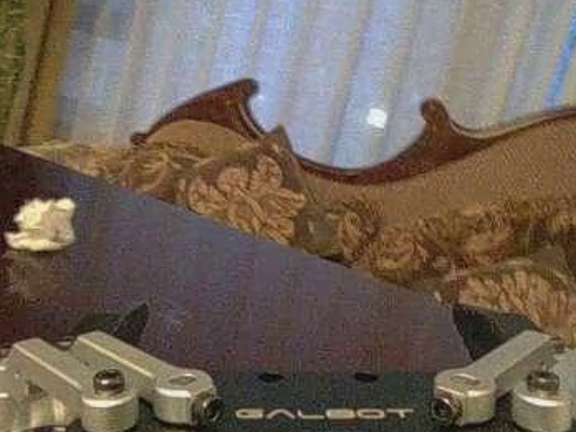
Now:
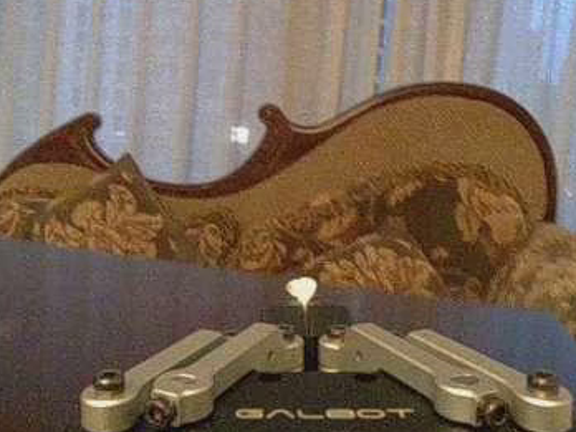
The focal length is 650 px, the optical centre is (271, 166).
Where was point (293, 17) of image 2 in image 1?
[471, 10]
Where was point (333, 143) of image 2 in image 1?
[495, 151]
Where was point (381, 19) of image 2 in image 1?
[569, 25]
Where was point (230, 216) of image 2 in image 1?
[374, 208]
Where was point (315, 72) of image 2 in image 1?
[484, 71]
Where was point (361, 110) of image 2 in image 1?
[532, 122]
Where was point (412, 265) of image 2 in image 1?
[566, 301]
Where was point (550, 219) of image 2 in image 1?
out of view
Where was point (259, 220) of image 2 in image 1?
[403, 219]
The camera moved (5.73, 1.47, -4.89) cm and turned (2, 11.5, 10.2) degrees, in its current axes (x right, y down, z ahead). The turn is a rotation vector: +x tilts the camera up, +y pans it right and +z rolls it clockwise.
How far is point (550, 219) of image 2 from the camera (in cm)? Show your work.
Match in image 1: out of view, so can't triangulate
Depth by eye ~ 175.3 cm
